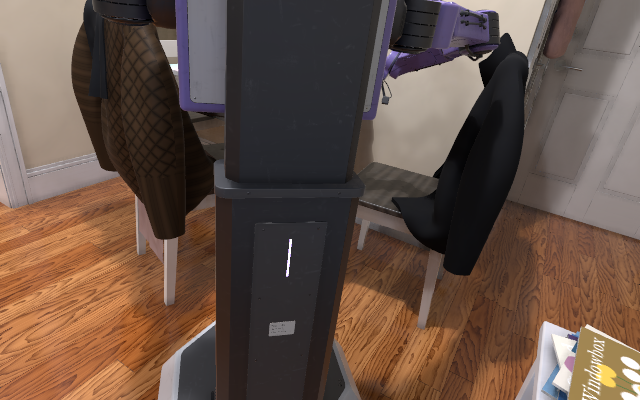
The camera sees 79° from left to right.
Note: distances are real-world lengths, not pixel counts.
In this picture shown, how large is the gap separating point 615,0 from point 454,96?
1234mm

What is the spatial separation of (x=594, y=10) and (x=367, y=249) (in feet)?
6.037

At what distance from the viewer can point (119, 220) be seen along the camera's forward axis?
6.426 ft

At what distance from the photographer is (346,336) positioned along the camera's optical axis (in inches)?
56.94

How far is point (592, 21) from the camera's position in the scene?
7.204 ft

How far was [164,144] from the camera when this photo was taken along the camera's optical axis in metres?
1.032

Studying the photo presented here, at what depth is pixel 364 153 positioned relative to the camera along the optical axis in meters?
2.059

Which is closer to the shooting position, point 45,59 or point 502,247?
point 45,59

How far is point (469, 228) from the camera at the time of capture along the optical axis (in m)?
1.118

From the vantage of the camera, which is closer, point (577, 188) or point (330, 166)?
point (330, 166)

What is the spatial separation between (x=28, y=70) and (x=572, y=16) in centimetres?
246.3

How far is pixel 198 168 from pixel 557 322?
1.575 metres

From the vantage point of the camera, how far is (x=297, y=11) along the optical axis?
48.3 cm

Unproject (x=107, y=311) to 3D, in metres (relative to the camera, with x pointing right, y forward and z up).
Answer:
(-0.770, 1.419, -0.404)

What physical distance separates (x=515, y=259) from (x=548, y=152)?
2.892ft

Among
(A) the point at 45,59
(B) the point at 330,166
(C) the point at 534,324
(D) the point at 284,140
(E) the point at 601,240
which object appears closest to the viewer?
(D) the point at 284,140

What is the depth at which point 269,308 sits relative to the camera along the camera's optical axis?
672 millimetres

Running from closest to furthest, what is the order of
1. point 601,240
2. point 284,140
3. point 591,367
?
point 284,140 < point 591,367 < point 601,240

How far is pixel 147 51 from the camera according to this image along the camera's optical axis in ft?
3.248

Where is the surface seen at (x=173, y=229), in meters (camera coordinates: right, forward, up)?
(-0.437, 1.168, -0.088)

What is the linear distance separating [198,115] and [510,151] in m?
1.631

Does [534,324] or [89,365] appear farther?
[534,324]

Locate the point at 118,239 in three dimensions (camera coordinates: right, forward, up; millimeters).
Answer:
(-934, 1816, -183)
